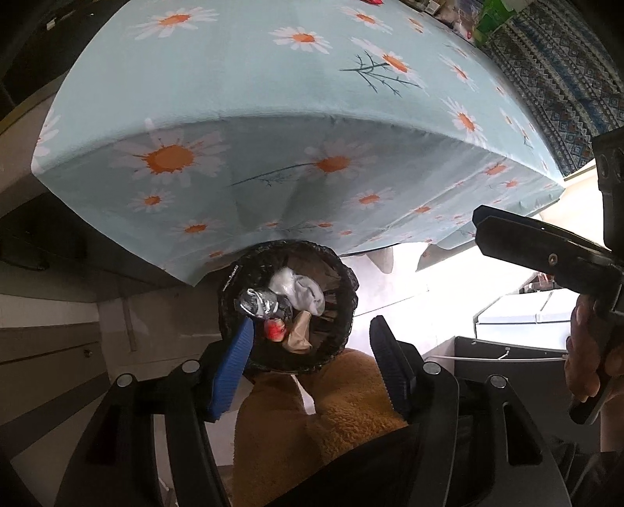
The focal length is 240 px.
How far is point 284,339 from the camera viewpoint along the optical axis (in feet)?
1.507

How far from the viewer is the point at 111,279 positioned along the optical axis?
71.1 cm

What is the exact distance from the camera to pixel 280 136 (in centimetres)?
11.3

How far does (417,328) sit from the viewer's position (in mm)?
1140

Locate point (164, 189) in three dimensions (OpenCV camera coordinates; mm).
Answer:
(-96, -46, 129)

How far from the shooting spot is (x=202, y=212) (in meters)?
0.189

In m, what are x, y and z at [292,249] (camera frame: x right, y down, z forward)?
(-0.038, -0.022, 0.446)

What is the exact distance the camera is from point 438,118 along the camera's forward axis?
0.429 ft

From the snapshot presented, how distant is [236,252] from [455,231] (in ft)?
1.990

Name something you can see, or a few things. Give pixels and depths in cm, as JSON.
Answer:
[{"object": "bin", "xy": [289, 307], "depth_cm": 49.5}, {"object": "white crumpled wad", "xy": [300, 289], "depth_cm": 48.1}, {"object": "silvery foil wrapper", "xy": [257, 302], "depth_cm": 45.3}, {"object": "daisy tablecloth", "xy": [272, 97], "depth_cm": 9.2}]

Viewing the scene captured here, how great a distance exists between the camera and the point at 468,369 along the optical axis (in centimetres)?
101.1

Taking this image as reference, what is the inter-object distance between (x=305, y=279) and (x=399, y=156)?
0.359 meters

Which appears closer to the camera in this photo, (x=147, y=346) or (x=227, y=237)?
(x=227, y=237)

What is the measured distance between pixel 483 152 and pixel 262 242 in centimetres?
34.3

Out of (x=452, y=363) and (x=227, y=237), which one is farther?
(x=452, y=363)

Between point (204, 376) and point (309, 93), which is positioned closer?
point (204, 376)

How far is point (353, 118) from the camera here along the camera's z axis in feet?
0.356

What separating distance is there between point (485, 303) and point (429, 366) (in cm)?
174.8
